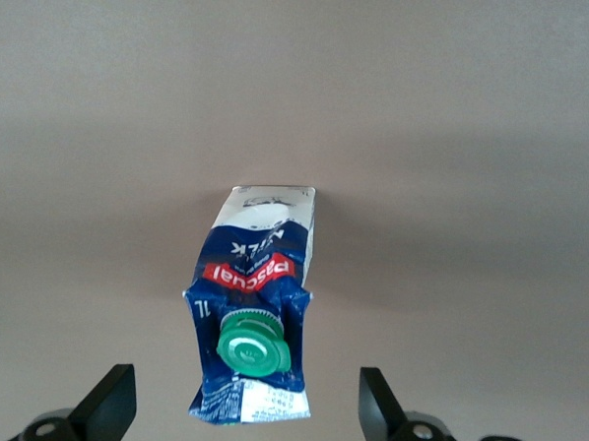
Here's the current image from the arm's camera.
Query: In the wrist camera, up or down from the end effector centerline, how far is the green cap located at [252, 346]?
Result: It's 1.0 centimeters up.
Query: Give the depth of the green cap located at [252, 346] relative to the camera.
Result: That's 17.0 centimeters.
